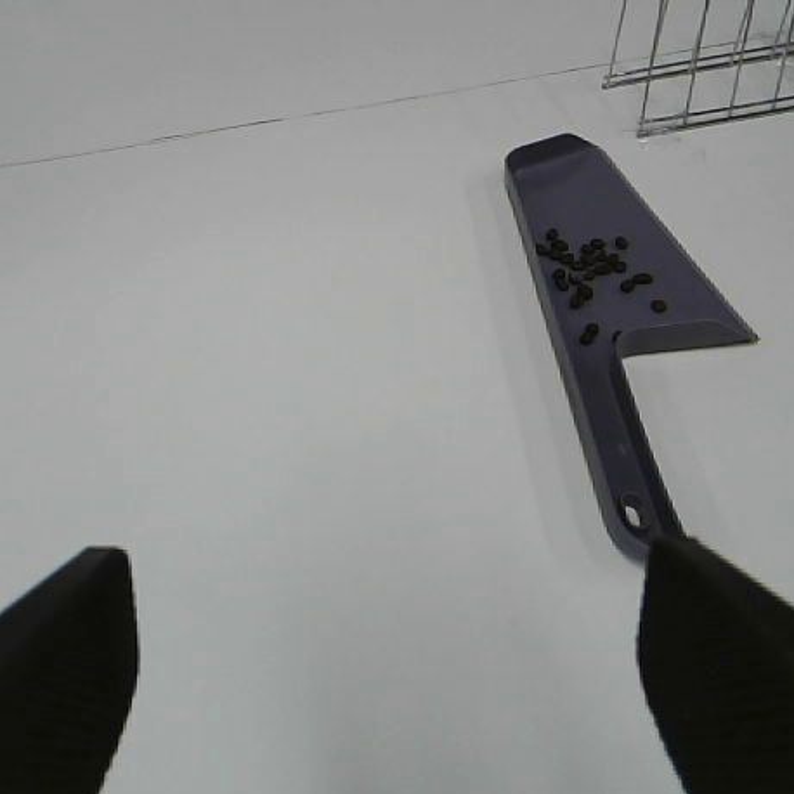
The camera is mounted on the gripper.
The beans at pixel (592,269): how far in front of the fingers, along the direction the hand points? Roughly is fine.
393 mm.
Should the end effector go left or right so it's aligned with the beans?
Right.
